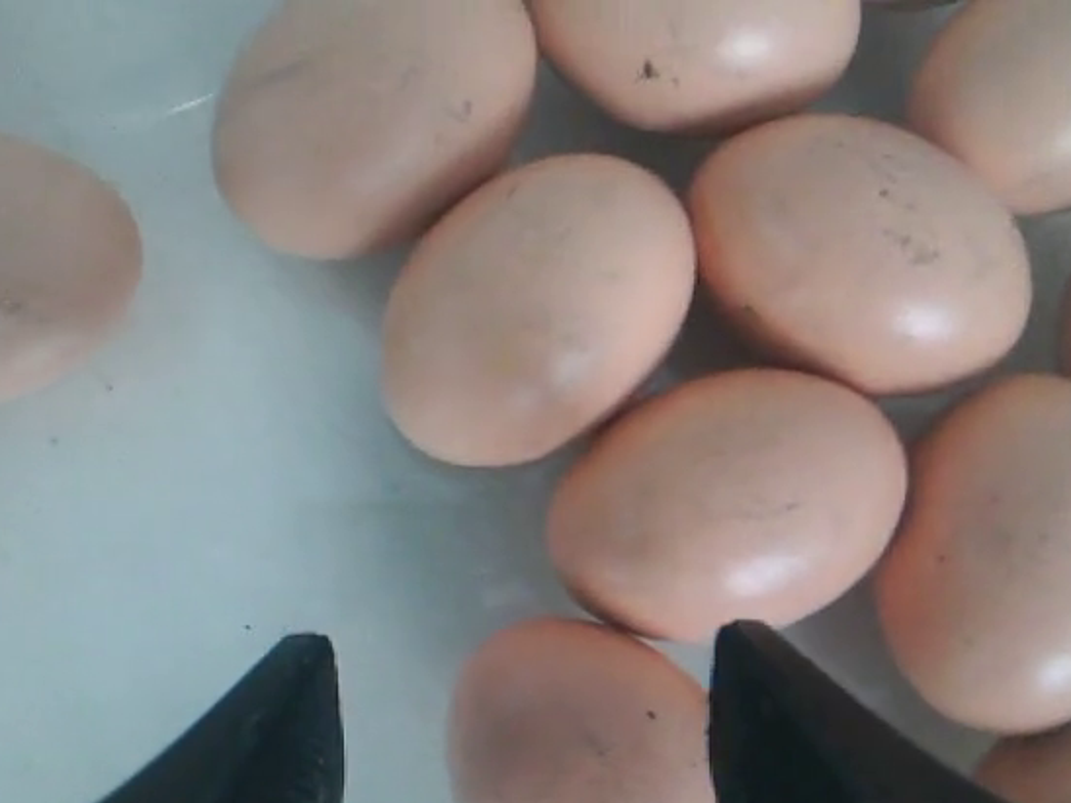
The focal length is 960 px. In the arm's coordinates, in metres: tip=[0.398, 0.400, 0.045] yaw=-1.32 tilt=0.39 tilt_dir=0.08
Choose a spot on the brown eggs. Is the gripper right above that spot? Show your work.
Brown eggs: at (591, 792)
Spot straight below the gripper: (505, 658)
Offset right in the image ≈ 0.011 m
Offset up in the image ≈ -0.014 m
Image right, in the arm's axes = (cos(yaw), sin(yaw)) = (cos(-1.32), sin(-1.32)) = (0.248, -0.969)
Image up, in the arm's axes = (-sin(yaw), cos(yaw)) = (0.969, 0.248)
Move = offset right * image right + offset up * image up = 0.011 * (0.248, -0.969) + (-0.014) * (0.969, 0.248) = (-0.011, -0.014) m
New position = tip + move = (0.398, 0.400) + (-0.011, -0.014) = (0.387, 0.386) m
Distance to move = sqrt((-0.011)^2 + (-0.014)^2) = 0.018 m
Lined up (within 0.02 m)? 0.018 < 0.02, so yes
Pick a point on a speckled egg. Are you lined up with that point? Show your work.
Speckled egg: at (858, 249)
Spot straight below the gripper: (505, 658)
Offset right in the image ≈ 0.050 m
Offset up in the image ≈ 0.063 m
Image right, in the arm's axes = (cos(yaw), sin(yaw)) = (cos(-1.32), sin(-1.32)) = (0.248, -0.969)
Image up, in the arm's axes = (-sin(yaw), cos(yaw)) = (0.969, 0.248)
Move = offset right * image right + offset up * image up = 0.050 * (0.248, -0.969) + 0.063 * (0.969, 0.248) = (0.073, -0.033) m
New position = tip + move = (0.398, 0.400) + (0.073, -0.033) = (0.471, 0.367) m
Distance to move = sqrt(0.073^2 + (-0.033)^2) = 0.080 m
Lined up (within 0.02 m)? 0.080 >= 0.02, so no
